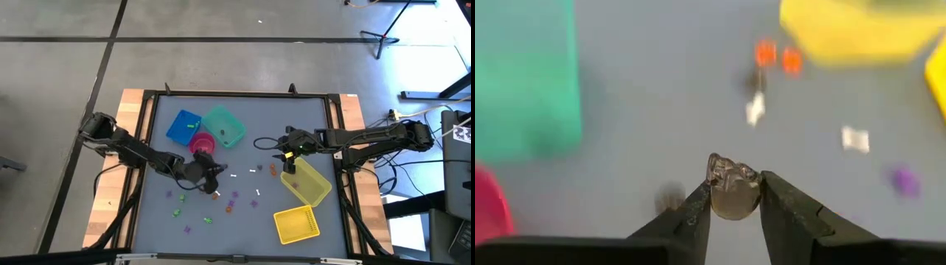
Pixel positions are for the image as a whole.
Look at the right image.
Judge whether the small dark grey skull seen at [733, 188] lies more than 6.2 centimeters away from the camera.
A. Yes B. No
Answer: A.
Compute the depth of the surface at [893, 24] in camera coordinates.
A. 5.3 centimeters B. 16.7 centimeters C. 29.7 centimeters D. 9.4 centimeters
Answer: C.
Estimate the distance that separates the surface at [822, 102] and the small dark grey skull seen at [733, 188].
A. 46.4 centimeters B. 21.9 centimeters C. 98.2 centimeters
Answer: B.
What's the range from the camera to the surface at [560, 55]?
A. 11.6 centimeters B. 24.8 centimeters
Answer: B.
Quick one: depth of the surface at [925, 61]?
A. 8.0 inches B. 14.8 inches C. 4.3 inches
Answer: B.
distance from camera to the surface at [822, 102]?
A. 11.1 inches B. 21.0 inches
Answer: A.
